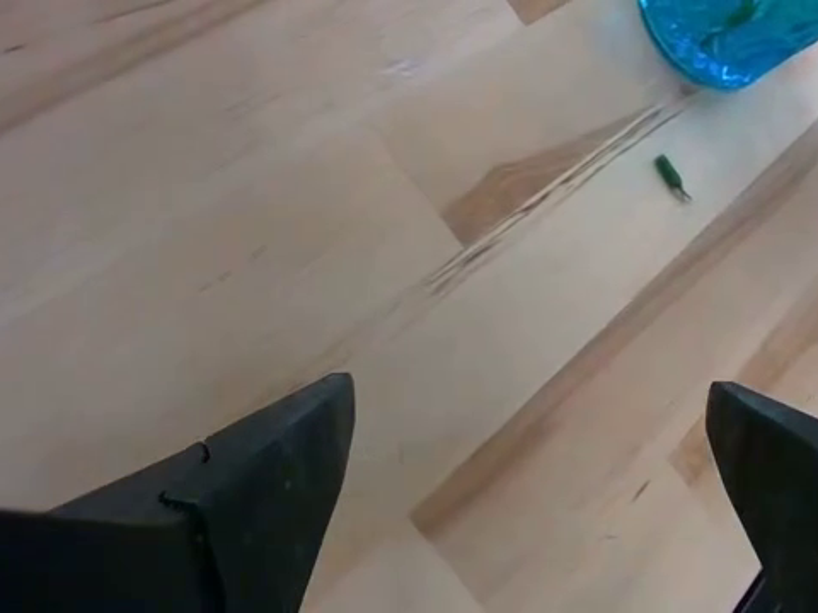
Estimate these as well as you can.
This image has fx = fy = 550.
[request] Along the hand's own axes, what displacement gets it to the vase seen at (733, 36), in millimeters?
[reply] 70 mm to the right, 79 mm up, 105 mm forward
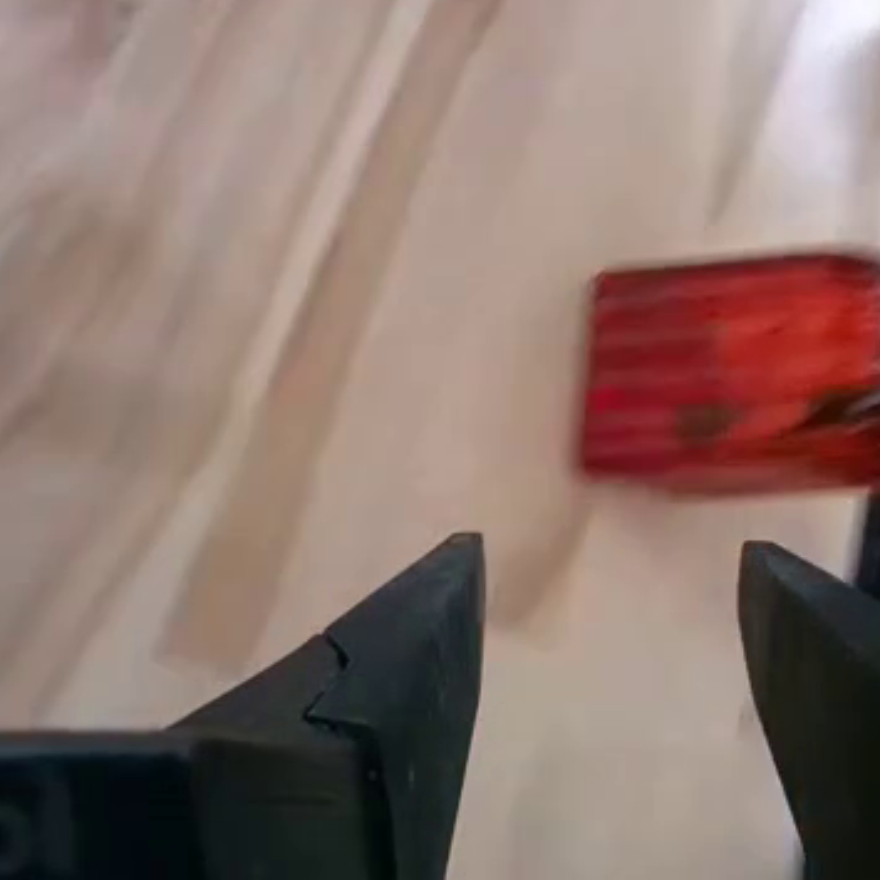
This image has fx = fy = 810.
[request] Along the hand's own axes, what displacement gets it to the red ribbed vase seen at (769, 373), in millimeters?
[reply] 35 mm to the right, 12 mm up, 65 mm forward
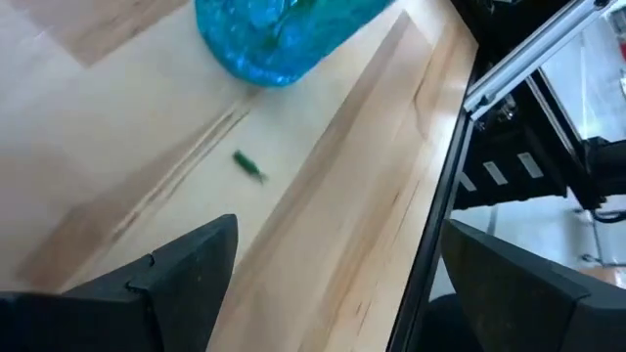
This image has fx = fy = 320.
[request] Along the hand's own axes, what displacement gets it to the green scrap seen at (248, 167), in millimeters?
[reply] 40 mm to the left, 12 mm up, 37 mm forward
